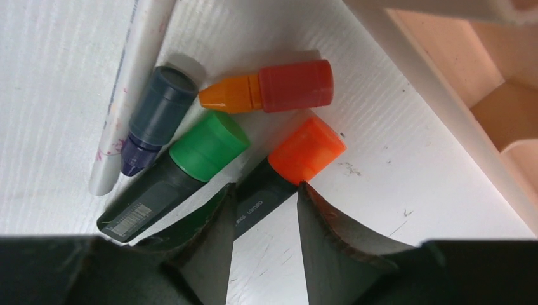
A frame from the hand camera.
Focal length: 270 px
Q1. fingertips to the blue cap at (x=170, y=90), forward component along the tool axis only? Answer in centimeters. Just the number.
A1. 1.2

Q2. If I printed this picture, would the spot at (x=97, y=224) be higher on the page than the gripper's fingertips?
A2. no

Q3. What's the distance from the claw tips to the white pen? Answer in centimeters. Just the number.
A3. 9.3

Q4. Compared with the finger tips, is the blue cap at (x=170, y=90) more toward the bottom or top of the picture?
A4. top

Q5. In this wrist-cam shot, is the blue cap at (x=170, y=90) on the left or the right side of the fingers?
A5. left

